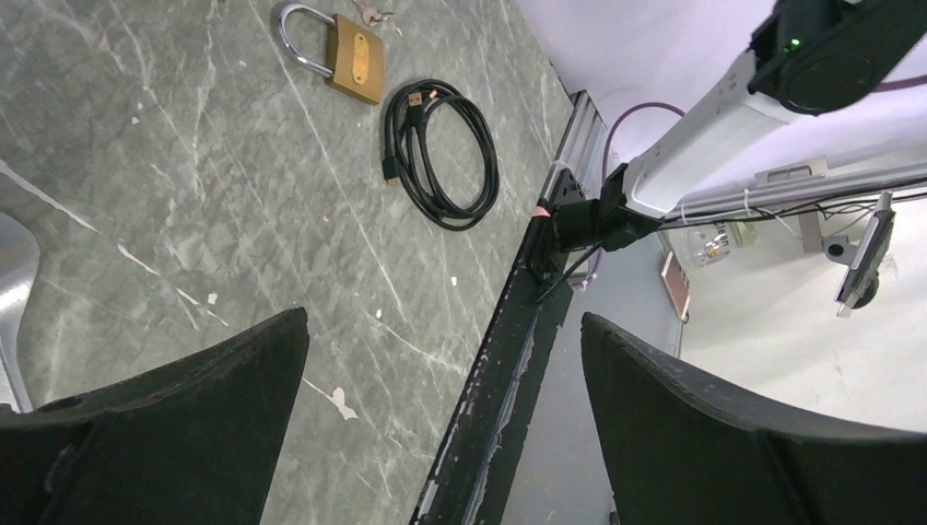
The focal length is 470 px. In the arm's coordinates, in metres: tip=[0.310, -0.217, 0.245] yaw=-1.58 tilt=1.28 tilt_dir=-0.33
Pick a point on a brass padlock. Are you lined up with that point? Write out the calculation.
Brass padlock: at (352, 70)
Spot straight below the gripper: (190, 351)
Gap right in the image ≈ 0.086 m
Gap up in the image ≈ 0.248 m
Image right, in the arm's axes = (cos(yaw), sin(yaw)) = (cos(-1.58), sin(-1.58)) = (-0.009, -1.000)
Image up, in the arm's axes = (-sin(yaw), cos(yaw)) = (1.000, -0.009)
Move = gap right * image right + gap up * image up = 0.086 * (-0.009, -1.000) + 0.248 * (1.000, -0.009) = (0.247, -0.088) m
Target = tip + move = (0.310, -0.217) + (0.247, -0.088) = (0.557, -0.305) m
Length of the move = sqrt(0.247^2 + (-0.088)^2) = 0.262 m
Lined up (within 0.02 m)? 0.262 >= 0.02, so no
